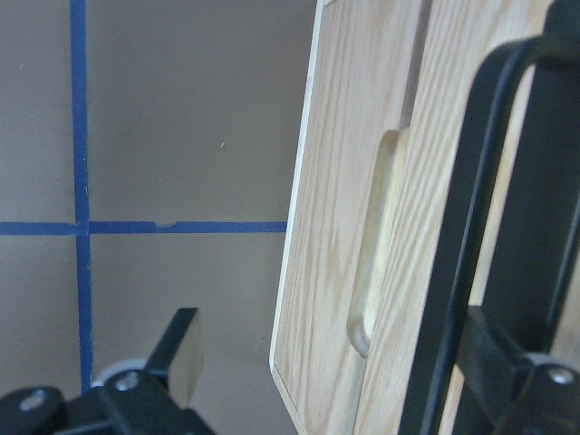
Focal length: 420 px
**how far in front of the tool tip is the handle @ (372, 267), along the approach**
9.7 cm ahead.

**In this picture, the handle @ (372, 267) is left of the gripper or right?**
Hmm, right.

